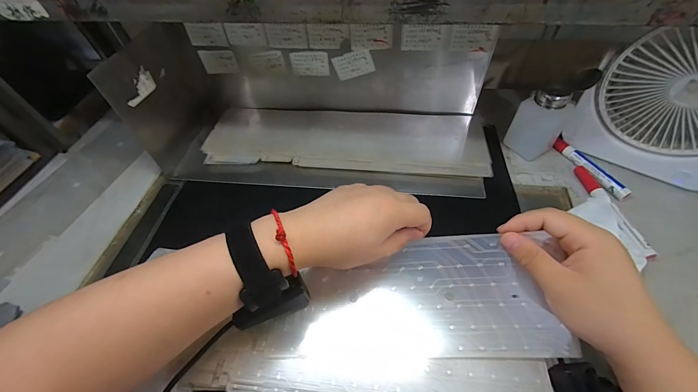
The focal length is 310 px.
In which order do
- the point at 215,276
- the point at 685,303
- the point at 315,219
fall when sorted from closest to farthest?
the point at 215,276
the point at 315,219
the point at 685,303

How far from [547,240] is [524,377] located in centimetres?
12.0

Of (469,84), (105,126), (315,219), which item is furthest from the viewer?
(105,126)

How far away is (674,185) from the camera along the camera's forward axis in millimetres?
417

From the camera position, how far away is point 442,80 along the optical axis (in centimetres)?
48.0

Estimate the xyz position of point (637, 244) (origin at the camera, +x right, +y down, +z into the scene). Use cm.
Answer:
(32.8, 5.5, 34.9)

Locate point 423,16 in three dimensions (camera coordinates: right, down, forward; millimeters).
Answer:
(67, -162, 278)

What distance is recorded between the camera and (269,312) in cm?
28.8

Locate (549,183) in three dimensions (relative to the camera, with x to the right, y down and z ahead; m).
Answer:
(0.286, -0.018, 0.438)

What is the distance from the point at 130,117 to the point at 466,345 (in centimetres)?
48.5

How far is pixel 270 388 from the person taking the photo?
0.272 m

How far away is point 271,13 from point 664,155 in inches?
20.38

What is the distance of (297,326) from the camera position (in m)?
0.301

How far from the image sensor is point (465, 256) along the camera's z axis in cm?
29.9

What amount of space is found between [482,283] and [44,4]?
542 mm

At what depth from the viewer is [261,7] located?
295 millimetres

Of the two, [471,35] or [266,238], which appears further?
[471,35]

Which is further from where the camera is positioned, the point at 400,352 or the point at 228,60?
the point at 228,60

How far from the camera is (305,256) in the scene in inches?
9.75

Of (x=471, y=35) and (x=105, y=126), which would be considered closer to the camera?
(x=471, y=35)

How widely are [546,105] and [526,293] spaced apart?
0.883ft

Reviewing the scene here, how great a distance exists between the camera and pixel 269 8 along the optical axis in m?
0.295

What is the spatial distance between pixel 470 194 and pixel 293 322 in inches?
11.28
